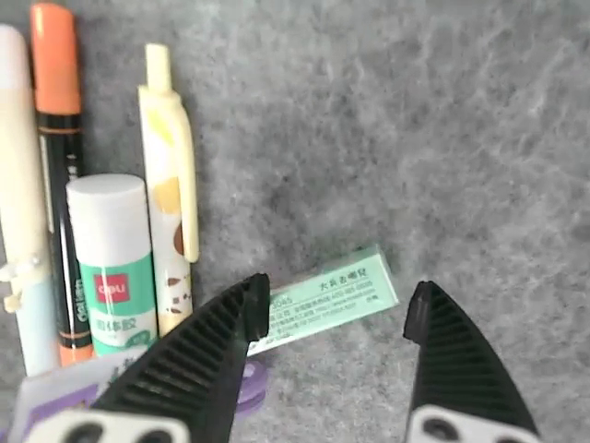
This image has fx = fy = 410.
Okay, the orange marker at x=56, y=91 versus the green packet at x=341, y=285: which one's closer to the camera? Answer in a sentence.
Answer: Between the orange marker at x=56, y=91 and the green packet at x=341, y=285, the one closer to the camera is the orange marker.
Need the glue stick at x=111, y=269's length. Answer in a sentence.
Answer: Measured along its longest side, the glue stick at x=111, y=269 is about 5.1 cm.
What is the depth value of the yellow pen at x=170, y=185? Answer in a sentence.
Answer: The distance from the camera to the yellow pen at x=170, y=185 is 11.4 cm.
